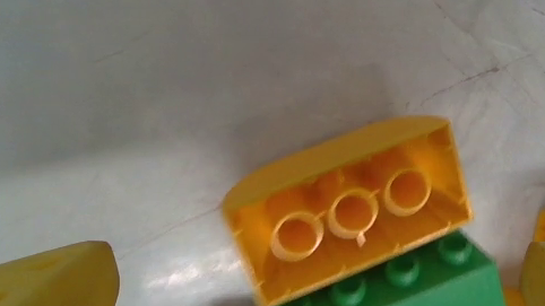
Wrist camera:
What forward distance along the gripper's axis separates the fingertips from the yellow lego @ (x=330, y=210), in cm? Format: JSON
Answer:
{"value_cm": 2.4}
